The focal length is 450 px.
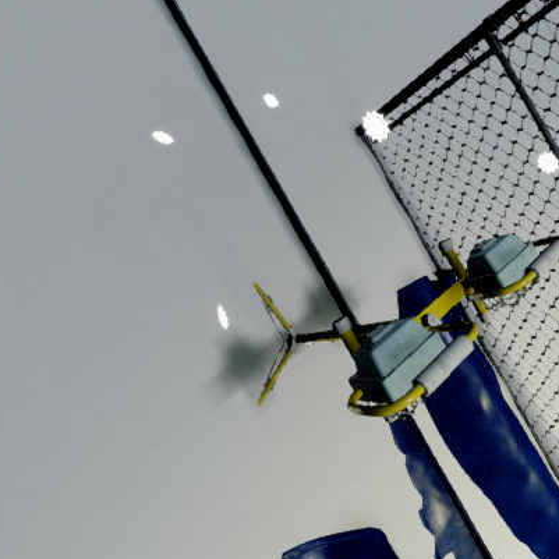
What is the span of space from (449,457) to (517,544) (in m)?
0.90

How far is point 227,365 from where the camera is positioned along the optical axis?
10.1 ft

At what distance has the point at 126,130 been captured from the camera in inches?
120

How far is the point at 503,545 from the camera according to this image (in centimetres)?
354

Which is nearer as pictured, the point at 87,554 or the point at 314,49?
the point at 87,554

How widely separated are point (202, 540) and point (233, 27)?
3.54 meters

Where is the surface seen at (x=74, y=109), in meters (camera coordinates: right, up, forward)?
(-1.34, 1.13, 2.93)

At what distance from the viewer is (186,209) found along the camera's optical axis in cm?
312

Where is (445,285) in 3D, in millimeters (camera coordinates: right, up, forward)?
(1382, -35, 3627)

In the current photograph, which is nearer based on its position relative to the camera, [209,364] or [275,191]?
[209,364]

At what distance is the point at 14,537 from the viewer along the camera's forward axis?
2.52 meters

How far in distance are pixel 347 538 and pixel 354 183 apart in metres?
2.51

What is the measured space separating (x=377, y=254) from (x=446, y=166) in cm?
130

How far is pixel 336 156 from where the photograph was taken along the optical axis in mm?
3558

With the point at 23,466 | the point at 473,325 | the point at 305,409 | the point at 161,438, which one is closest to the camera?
the point at 473,325

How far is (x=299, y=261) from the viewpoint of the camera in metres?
3.42

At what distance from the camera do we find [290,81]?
11.5ft

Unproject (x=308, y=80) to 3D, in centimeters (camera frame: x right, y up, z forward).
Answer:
(25, 169, 356)

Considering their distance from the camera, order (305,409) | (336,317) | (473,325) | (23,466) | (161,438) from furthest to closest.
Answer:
(336,317) → (305,409) → (161,438) → (23,466) → (473,325)

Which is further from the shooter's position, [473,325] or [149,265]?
[149,265]

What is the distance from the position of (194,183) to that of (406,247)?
1.79 meters

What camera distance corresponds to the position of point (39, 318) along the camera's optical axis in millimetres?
2690

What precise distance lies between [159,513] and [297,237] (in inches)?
76.3
